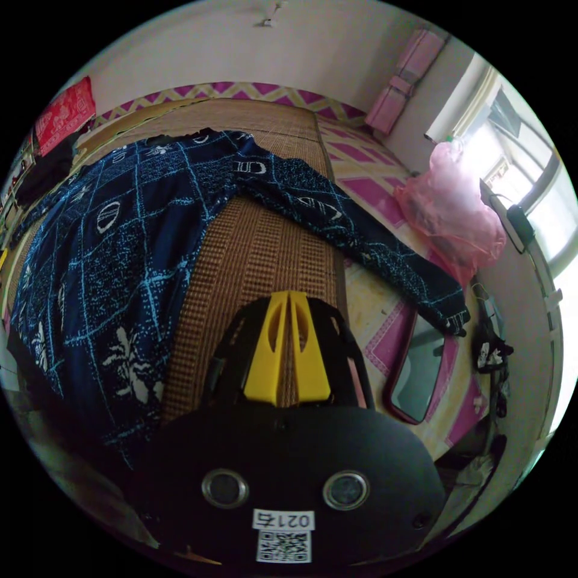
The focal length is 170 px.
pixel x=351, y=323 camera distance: 0.240m
